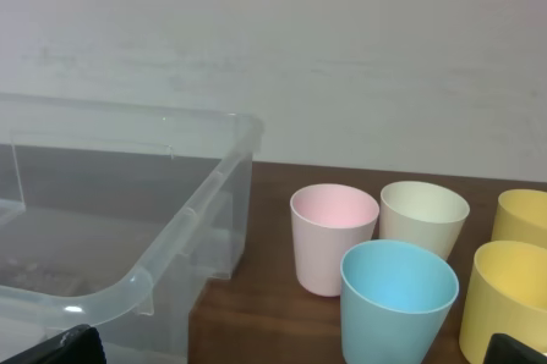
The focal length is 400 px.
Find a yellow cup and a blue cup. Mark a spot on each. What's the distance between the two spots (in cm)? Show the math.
Yellow cup: at (540, 291), depth ≈ 29.9 cm
Blue cup: at (401, 286), depth ≈ 30.7 cm
Difference across the image ≈ 10.3 cm
Depth difference = 30.7 - 29.9 = 0.8 cm
Straight-line distance = √(difference across the image² + depth difference²) = √(10.3² + 0.8²) = 10.3 cm
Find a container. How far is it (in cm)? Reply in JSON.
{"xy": [75, 199], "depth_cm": 43.4}
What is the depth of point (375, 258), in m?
0.300
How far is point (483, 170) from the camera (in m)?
0.595
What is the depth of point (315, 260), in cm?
33.7
